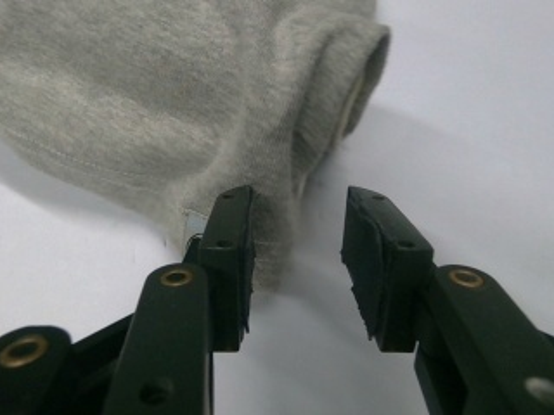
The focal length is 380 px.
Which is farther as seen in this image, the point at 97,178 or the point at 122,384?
the point at 97,178

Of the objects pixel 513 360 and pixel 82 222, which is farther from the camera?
pixel 82 222

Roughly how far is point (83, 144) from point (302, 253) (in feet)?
0.29

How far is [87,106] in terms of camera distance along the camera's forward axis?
0.14 meters

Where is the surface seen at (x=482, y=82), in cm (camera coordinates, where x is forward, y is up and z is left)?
(15.7, 5.2, -8.5)

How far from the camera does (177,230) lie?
0.12 m

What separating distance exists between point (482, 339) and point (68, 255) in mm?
139

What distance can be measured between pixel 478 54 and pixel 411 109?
4.2 centimetres

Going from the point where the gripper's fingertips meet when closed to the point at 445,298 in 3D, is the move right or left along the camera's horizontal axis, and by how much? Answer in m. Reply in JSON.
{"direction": "right", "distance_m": 0.023}

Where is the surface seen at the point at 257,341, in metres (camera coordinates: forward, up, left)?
(0.123, -0.044, 0.007)

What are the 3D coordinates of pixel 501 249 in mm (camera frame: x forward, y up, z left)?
(128, -14, -76)

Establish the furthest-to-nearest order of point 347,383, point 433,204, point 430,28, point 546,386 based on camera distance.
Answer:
point 430,28 → point 433,204 → point 347,383 → point 546,386

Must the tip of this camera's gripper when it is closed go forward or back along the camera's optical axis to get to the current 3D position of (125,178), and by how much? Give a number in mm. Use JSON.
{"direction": "forward", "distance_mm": 23}

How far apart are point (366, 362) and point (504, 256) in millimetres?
59

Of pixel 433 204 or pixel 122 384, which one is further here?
pixel 433 204

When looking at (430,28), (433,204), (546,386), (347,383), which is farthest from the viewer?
(430,28)

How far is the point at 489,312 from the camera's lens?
0.06 metres

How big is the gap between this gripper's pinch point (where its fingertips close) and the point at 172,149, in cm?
5.0

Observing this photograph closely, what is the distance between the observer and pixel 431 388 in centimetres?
6.5

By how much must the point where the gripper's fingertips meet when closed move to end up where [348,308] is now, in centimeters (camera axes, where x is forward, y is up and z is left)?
(1.2, -2.7, -1.7)

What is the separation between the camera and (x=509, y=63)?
0.16 meters

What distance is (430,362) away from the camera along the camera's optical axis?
0.07 m

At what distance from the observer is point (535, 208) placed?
0.437 ft

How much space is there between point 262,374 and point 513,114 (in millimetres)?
136

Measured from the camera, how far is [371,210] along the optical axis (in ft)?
0.29

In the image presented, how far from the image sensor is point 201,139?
0.395ft

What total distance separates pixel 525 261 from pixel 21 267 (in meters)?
0.18
